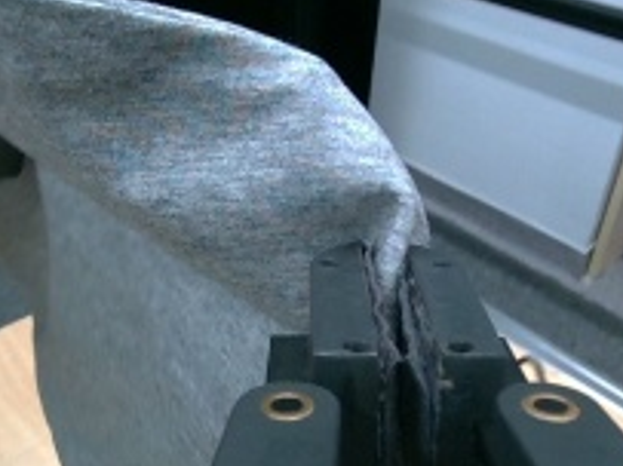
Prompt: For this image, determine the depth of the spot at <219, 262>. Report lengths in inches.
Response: About 4.4 inches

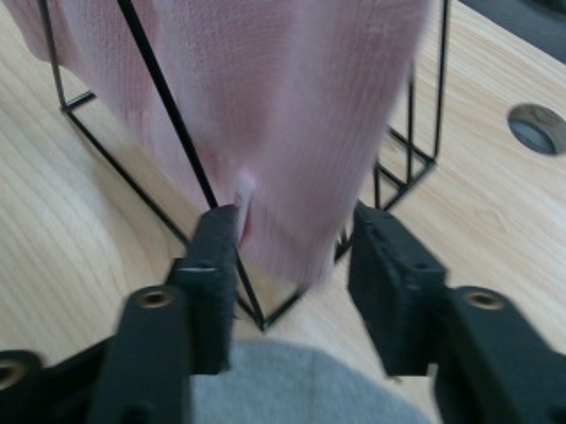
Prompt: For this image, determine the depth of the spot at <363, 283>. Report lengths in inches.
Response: About 3.7 inches

